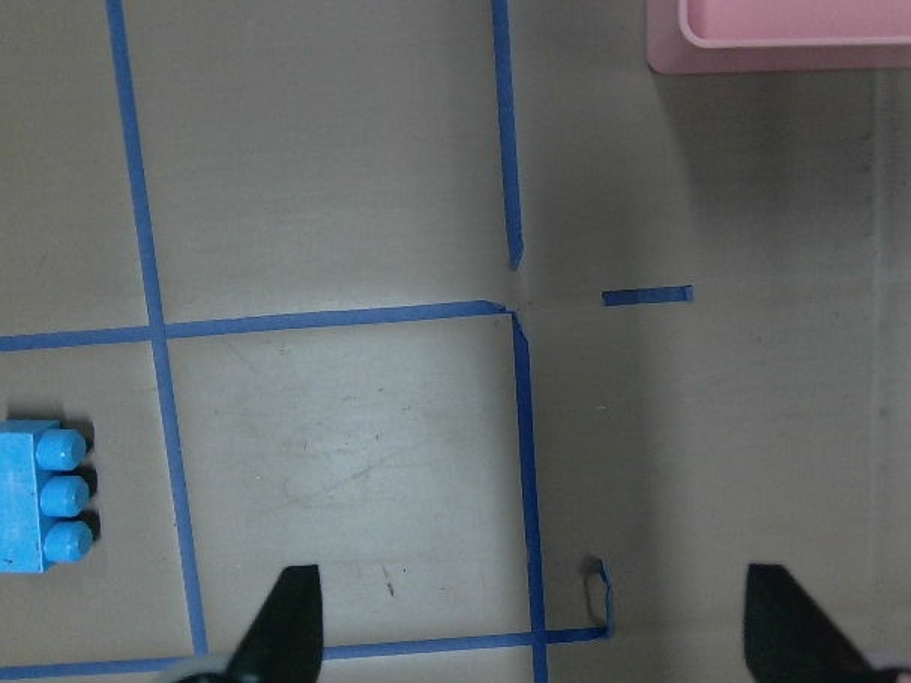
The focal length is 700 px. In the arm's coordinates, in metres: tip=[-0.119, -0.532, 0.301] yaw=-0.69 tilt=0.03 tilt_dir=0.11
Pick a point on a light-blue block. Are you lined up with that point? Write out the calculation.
Light-blue block: pixel (41, 497)
Where the gripper would land: (497, 368)
Gap right in the image: about -0.298 m
Gap up in the image: about -0.074 m
Image right, in the arm's axes = (cos(yaw), sin(yaw)) = (cos(-0.69), sin(-0.69)) = (0.771, -0.637)
Image up, in the arm's axes = (-sin(yaw), cos(yaw)) = (0.637, 0.771)
Move = gap right * image right + gap up * image up = -0.298 * (0.771, -0.637) + (-0.074) * (0.637, 0.771) = (-0.277, 0.133) m
New position = tip + move = (-0.119, -0.532) + (-0.277, 0.133) = (-0.396, -0.399) m
Distance to move = sqrt((-0.277)^2 + 0.133^2) = 0.307 m
Lined up (within 0.02 m)? 0.307 >= 0.02, so no
